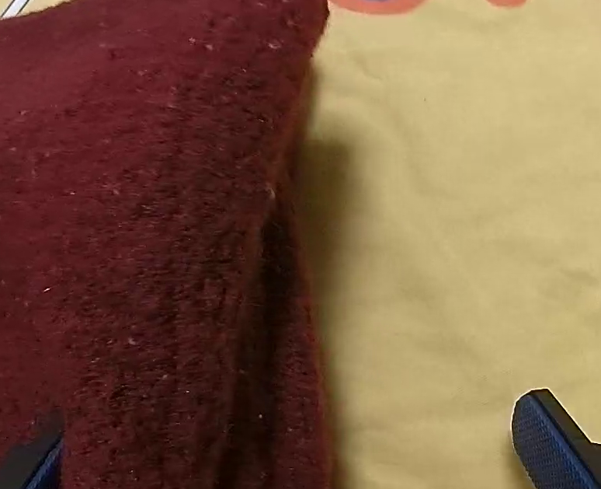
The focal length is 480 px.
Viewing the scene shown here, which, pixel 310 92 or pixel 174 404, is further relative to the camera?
pixel 310 92

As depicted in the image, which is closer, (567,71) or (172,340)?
(172,340)

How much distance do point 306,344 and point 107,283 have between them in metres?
0.06

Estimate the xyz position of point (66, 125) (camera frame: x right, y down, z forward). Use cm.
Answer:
(-6.3, -3.2, 11.6)

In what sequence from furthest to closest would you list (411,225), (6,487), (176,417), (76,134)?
(411,225)
(76,134)
(176,417)
(6,487)

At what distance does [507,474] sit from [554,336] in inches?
1.76

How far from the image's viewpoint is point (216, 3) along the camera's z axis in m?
0.12

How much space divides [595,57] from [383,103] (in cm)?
10.0

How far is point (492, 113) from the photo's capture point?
0.17 meters

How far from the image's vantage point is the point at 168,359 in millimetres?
93

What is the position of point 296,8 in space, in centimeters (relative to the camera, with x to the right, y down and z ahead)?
(-0.2, -6.5, 12.2)

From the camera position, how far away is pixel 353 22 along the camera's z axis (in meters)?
0.21

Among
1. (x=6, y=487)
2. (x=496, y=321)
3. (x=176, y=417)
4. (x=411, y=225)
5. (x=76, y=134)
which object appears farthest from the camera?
(x=411, y=225)

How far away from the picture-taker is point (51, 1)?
333 mm

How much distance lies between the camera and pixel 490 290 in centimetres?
14.3

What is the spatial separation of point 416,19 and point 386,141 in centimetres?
7.6

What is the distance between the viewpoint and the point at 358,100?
0.19 meters

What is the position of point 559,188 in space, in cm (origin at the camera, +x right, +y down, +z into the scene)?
(9.1, -2.0, 15.1)

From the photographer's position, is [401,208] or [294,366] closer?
[294,366]

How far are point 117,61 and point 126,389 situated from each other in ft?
0.29

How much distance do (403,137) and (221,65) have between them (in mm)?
88

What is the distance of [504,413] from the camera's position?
12.6cm

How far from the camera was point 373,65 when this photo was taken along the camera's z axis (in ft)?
0.65
